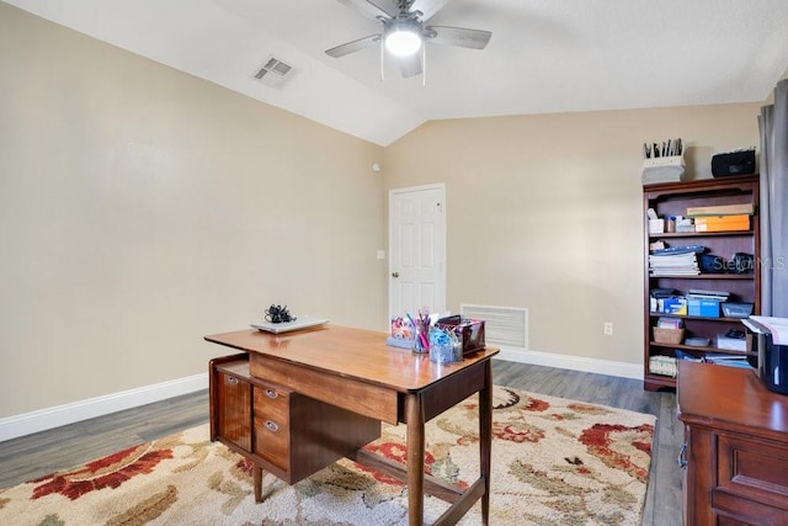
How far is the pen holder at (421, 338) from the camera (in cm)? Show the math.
Endpoints: (420, 327), (420, 353)
Physical span ~ 10.3 cm
Span in the image = 353 - 327 = 26 px
Focal length ~ 400 px
Distance from the camera = focal length * physical span / span in the image = 400 * 10.3 / 26 = 158.5 cm
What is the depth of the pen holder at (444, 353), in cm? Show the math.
Endpoints: (429, 356), (462, 351)
Physical span ~ 12.3 cm
Span in the image = sqrt((462 - 429)**2 + (356 - 351)**2) = 33 px
Distance from the camera = focal length * physical span / span in the image = 400 * 12.3 / 33 = 149.1 cm
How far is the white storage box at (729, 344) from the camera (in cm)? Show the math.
Endpoints: (715, 341), (746, 345)
Physical span ~ 23.7 cm
Span in the image = sqrt((746 - 715)**2 + (345 - 341)**2) = 31 px
Distance from the camera = focal length * physical span / span in the image = 400 * 23.7 / 31 = 305.8 cm
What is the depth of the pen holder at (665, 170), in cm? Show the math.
Endpoints: (641, 172), (685, 167)
Physical span ~ 35.7 cm
Span in the image = sqrt((685 - 641)**2 + (172 - 167)**2) = 44 px
Distance from the camera = focal length * physical span / span in the image = 400 * 35.7 / 44 = 324.5 cm
